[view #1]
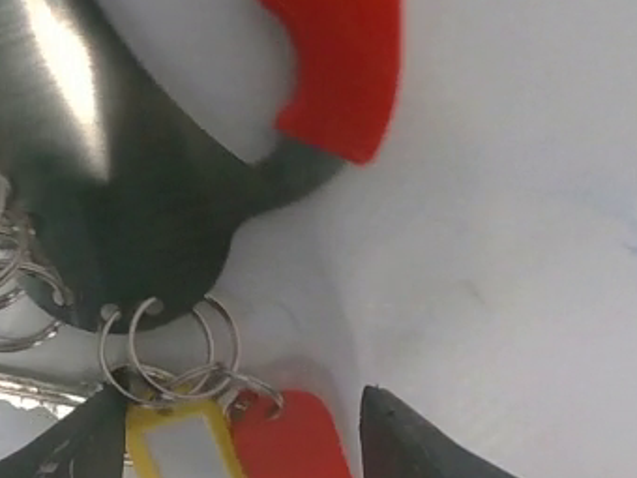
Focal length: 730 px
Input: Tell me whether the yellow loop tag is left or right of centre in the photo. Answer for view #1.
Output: left
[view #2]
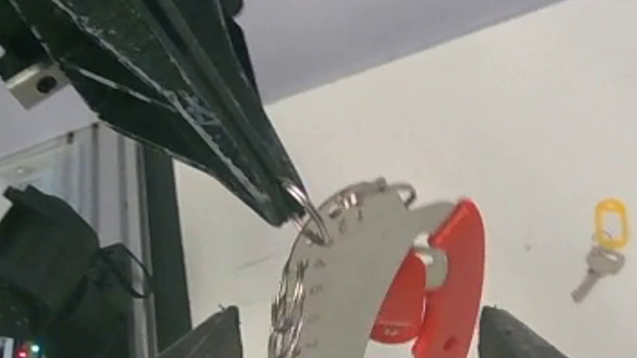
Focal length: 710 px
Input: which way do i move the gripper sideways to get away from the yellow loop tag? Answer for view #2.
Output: left
